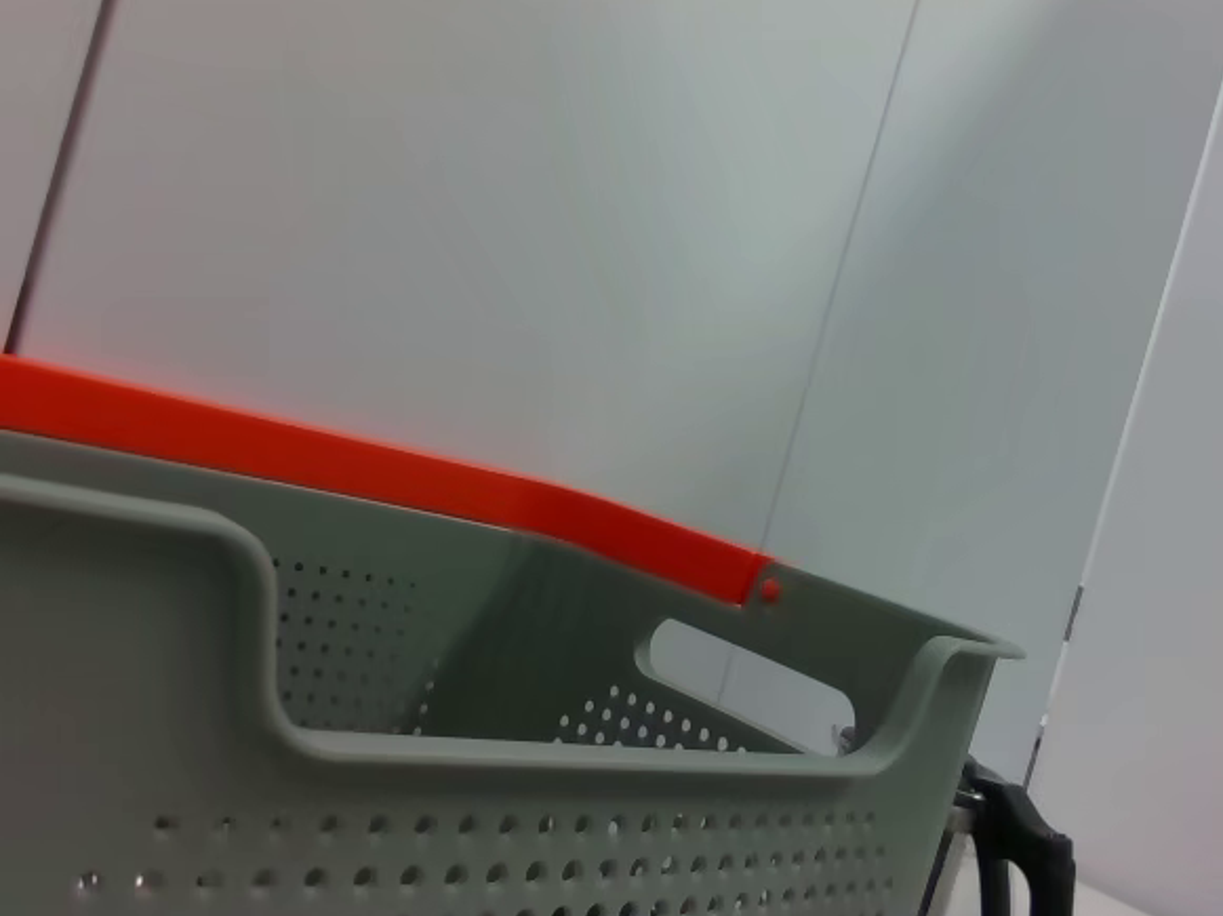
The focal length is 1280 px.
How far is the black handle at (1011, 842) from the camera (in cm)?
54.7
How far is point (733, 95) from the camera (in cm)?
61.5
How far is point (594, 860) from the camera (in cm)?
28.3
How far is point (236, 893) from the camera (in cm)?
22.9
